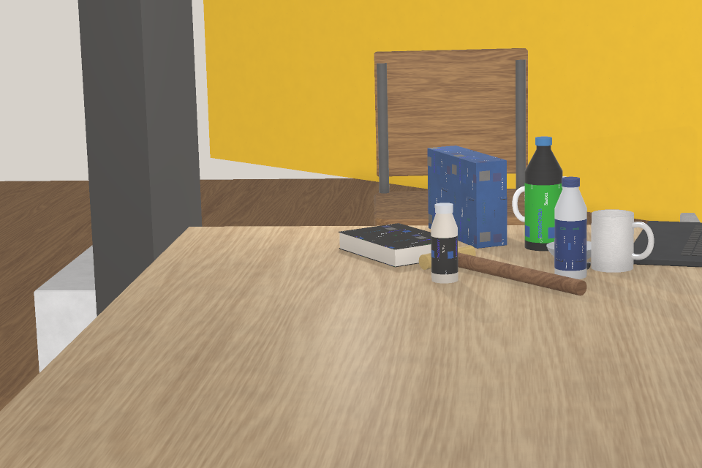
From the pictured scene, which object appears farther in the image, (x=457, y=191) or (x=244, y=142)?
(x=244, y=142)

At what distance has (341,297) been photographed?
8.188 ft

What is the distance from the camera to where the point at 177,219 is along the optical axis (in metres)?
4.054

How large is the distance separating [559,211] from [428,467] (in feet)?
3.059

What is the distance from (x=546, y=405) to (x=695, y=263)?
2.663 feet

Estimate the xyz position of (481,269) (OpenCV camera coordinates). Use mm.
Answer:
(221, 60, 2622)

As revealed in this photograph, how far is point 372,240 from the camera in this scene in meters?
2.772

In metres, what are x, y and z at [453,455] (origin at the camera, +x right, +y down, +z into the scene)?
(0.115, 0.251, 1.752)

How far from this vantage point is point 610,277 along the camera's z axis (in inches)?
101.69

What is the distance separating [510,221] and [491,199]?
3.632 feet

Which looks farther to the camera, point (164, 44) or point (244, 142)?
point (244, 142)

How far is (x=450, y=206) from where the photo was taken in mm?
2557

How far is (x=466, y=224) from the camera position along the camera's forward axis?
9.386 ft

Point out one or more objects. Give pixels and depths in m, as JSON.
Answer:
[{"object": "box", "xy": [469, 193], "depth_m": 2.836}, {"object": "bottle", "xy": [444, 245], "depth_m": 2.559}]

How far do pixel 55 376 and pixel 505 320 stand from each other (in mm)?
676

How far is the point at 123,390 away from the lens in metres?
2.030

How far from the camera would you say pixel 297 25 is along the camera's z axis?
293.32 inches

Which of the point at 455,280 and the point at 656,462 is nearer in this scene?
the point at 656,462
